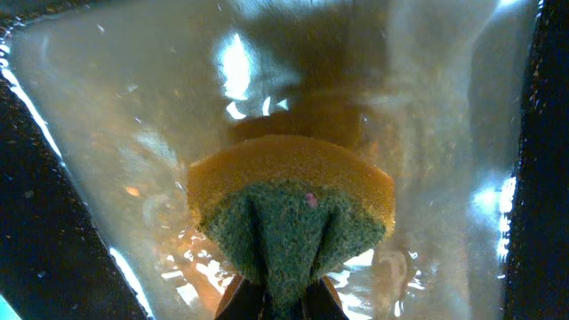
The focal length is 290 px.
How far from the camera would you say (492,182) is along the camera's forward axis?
110 mm

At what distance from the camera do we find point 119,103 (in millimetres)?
104

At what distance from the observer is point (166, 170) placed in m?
0.11

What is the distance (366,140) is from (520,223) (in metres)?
0.07

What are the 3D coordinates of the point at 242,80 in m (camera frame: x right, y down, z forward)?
(-0.013, -0.026, 0.097)

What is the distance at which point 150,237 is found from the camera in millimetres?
127

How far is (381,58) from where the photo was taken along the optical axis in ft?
0.30

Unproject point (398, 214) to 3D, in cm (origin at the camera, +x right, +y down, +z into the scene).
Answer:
(4.7, 2.3, 11.6)

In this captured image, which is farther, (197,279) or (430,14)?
(197,279)

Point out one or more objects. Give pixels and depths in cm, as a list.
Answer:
- sponge (289, 213): 7.0 cm

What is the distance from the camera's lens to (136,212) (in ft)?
0.40

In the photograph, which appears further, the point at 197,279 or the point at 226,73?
the point at 197,279

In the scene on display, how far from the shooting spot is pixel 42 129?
10.6 centimetres

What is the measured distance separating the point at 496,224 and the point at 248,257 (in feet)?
0.35

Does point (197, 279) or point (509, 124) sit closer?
point (509, 124)

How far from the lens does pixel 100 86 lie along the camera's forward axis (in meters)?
0.10

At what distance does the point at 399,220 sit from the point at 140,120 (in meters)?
0.11
